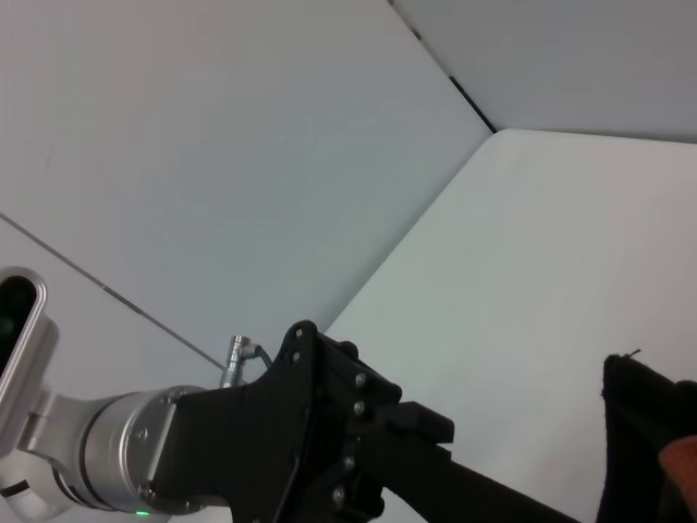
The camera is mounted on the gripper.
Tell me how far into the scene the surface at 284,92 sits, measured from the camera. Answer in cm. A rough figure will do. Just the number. 66
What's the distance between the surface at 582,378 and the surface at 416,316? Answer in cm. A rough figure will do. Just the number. 20
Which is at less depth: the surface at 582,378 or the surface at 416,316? surface at 582,378
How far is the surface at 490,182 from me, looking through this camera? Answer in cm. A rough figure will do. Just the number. 69
